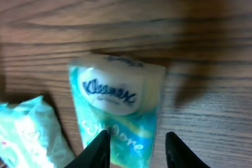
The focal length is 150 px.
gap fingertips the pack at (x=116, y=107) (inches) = 1.1
